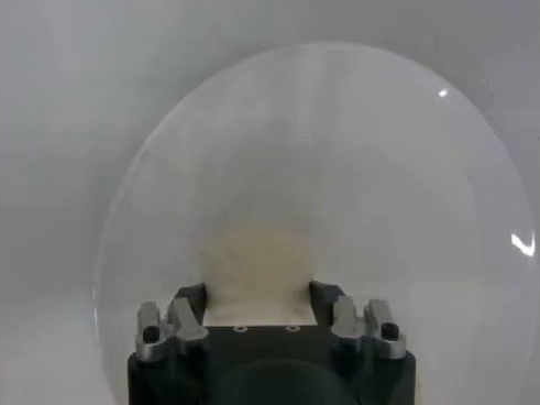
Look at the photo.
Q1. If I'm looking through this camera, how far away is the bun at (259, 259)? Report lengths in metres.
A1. 0.241 metres

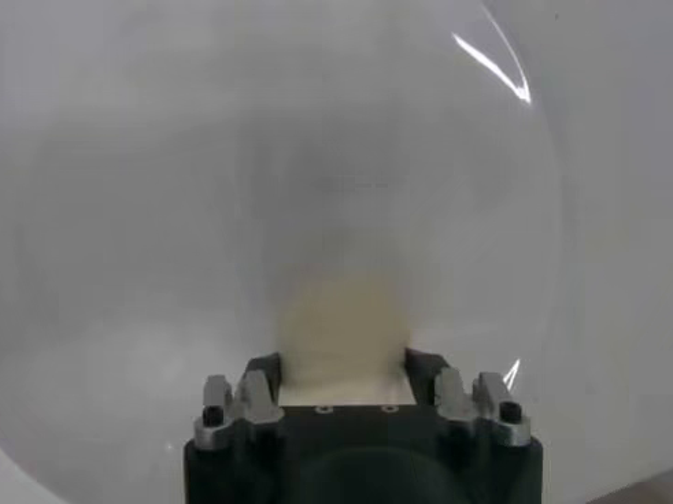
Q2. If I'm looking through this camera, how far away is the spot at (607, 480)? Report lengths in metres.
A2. 0.315 metres

